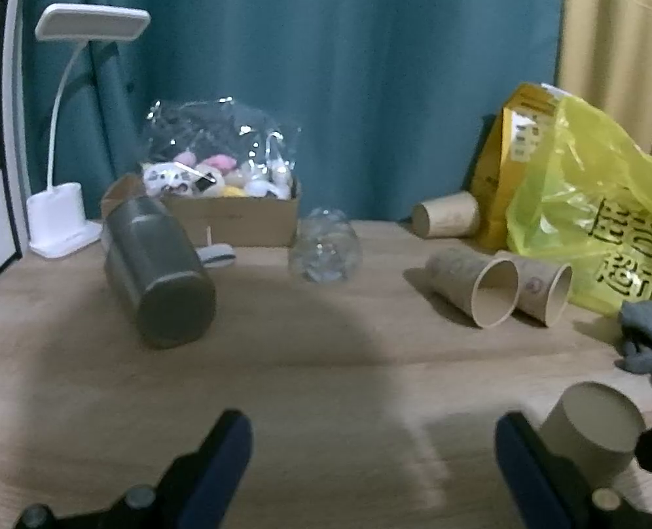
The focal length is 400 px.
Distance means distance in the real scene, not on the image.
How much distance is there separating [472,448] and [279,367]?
0.155 metres

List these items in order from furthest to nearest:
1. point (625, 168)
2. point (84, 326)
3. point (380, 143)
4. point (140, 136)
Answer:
point (380, 143)
point (140, 136)
point (625, 168)
point (84, 326)

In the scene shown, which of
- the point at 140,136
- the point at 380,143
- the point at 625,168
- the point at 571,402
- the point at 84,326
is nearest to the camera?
the point at 571,402

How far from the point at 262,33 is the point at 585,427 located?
0.566 m

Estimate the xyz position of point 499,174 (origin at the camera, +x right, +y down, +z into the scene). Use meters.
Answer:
(0.245, -0.136, 0.535)

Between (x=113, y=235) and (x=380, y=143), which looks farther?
(x=380, y=143)

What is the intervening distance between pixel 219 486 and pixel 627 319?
398 millimetres

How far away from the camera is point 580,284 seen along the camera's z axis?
0.418m

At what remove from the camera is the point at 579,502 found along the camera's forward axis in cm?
6.1

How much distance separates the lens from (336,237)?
0.435m

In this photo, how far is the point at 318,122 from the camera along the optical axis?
57.8 centimetres

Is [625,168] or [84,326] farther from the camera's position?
[625,168]

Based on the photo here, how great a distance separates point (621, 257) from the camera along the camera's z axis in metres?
0.396

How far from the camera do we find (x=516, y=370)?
1.017 feet

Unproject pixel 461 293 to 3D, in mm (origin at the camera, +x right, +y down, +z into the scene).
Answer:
(126, 26, 359)

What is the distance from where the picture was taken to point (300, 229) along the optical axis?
0.458 m

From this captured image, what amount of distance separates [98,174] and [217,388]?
1.359 feet

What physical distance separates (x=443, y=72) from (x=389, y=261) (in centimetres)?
29.1

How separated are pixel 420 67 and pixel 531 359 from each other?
0.425 meters

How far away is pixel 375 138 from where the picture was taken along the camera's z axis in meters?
0.591

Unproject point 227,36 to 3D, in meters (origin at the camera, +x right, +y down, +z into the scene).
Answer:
(-0.141, -0.315, 0.479)

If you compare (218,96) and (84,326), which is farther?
(218,96)

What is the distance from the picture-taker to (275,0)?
468 mm
